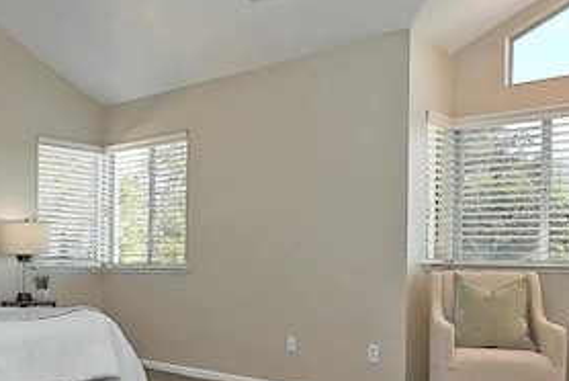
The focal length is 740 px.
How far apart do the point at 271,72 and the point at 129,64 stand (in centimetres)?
132

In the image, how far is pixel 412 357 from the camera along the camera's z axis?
4.82 m

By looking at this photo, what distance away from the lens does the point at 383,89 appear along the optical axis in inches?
198

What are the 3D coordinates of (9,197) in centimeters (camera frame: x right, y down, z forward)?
(-233, 6, 607)

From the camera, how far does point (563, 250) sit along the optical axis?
4884 millimetres

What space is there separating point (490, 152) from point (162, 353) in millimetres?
3091

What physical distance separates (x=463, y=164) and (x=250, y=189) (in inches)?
61.2

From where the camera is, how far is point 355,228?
5.06 m

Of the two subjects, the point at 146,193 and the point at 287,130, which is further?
the point at 146,193

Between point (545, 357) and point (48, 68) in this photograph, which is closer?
point (545, 357)

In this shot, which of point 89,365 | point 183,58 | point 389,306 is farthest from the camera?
point 183,58

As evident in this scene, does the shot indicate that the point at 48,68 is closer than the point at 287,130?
No

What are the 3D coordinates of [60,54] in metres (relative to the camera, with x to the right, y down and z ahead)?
(-1.92, -1.15, 6.28)

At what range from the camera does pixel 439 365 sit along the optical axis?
432 cm

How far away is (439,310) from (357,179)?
1.05 m

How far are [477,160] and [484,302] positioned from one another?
1.17 m

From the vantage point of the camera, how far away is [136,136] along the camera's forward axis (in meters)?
6.62

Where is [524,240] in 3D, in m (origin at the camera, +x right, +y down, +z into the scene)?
(1.58, 0.35, 5.03)

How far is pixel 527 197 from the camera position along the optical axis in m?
5.05

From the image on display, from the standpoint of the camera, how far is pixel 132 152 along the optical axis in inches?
265

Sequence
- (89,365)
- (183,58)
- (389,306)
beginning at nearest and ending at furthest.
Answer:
1. (89,365)
2. (389,306)
3. (183,58)

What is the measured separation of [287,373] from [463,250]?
60.0 inches

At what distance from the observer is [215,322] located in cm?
581
